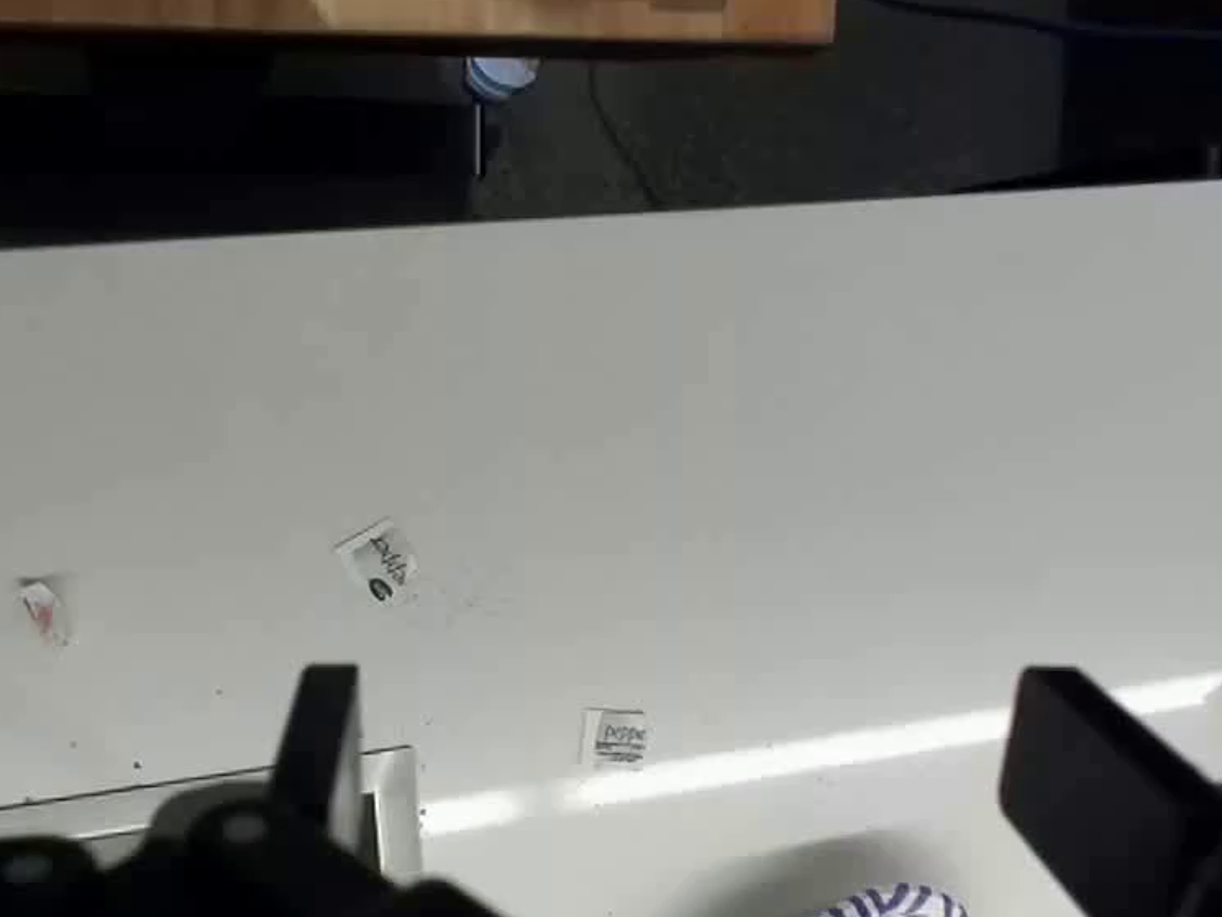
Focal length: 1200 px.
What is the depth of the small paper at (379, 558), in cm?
48.0
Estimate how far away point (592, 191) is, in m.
1.389
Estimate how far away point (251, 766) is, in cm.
48.1
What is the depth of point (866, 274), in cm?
50.0
